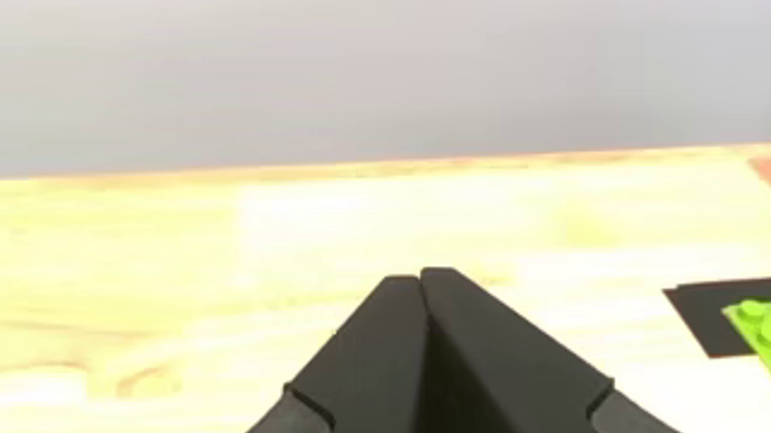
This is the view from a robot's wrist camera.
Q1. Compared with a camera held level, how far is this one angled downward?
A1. approximately 29°

